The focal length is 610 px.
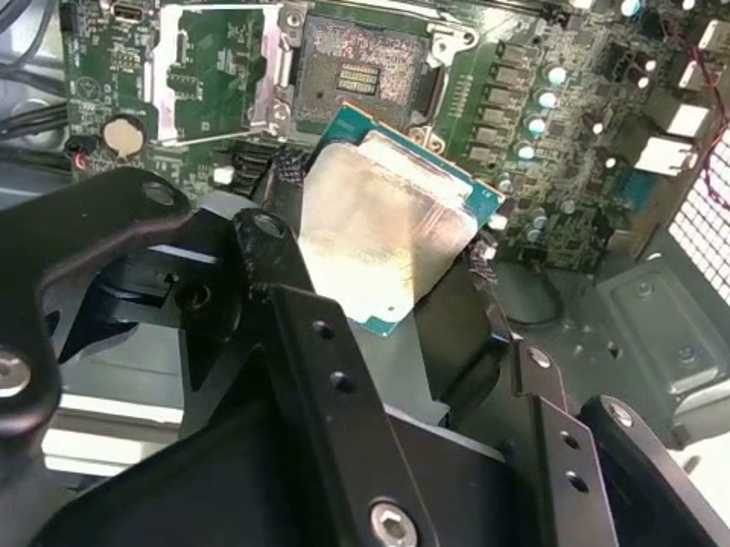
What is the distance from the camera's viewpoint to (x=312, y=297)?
92mm

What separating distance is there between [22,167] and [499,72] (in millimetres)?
265

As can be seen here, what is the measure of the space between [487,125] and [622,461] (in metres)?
0.23

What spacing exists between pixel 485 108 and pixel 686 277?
123mm

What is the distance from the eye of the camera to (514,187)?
1.080ft

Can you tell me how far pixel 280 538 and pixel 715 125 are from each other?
29.3 cm

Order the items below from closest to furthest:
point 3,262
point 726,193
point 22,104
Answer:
point 3,262, point 726,193, point 22,104

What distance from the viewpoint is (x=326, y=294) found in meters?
0.15

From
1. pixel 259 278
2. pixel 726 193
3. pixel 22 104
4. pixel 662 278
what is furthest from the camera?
pixel 22 104

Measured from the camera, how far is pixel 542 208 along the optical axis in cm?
34.0

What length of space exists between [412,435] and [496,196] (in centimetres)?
7.4

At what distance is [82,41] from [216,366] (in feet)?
0.81

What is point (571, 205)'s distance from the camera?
1.108ft

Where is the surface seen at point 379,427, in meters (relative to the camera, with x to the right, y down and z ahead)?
(0.002, 0.019, 0.074)

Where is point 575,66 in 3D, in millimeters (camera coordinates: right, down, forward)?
(101, -100, 293)

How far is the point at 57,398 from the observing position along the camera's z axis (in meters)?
0.06

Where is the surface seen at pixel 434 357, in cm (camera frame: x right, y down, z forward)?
(1.6, 2.0, 14.1)

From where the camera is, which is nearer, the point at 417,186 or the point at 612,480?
the point at 612,480

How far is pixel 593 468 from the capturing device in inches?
3.59

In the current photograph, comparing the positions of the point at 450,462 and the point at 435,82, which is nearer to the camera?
the point at 450,462

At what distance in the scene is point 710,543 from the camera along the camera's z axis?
90mm

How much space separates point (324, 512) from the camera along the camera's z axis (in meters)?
0.06

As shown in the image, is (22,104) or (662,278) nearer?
(662,278)
